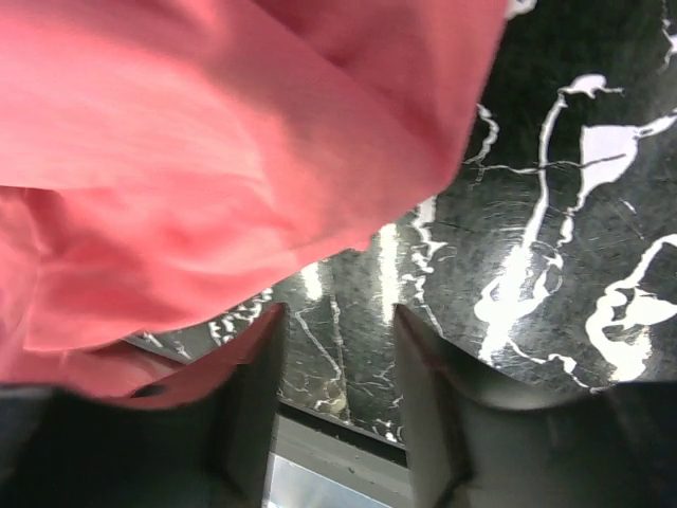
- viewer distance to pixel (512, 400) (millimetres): 66
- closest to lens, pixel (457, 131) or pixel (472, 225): pixel (457, 131)
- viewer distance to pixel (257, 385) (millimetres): 96
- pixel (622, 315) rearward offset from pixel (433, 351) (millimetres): 45
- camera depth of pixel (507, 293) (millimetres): 158
